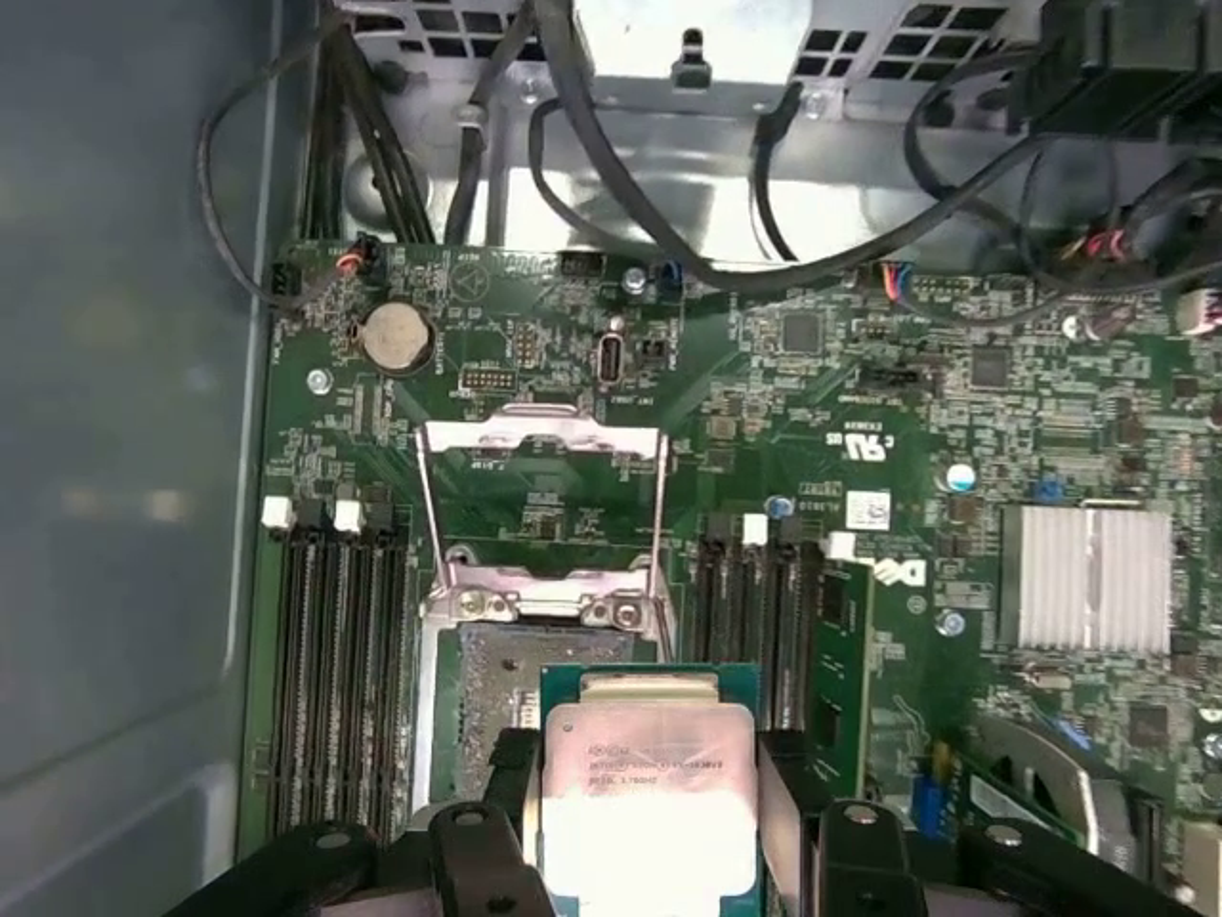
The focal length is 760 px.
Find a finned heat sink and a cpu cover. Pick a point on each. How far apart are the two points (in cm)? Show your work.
Finned heat sink: at (1093, 579), depth ~ 21.5 cm
Cpu cover: at (541, 430), depth ~ 22.7 cm
Difference across the image ~ 16.5 cm
Depth difference = 22.7 - 21.5 = 1.2 cm
Distance = sqrt(difference across the image**2 + depth difference**2) = sqrt(16.5**2 + 1.2**2) = 16.5 cm
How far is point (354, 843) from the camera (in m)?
0.10
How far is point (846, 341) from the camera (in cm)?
23.1
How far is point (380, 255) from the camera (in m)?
0.23
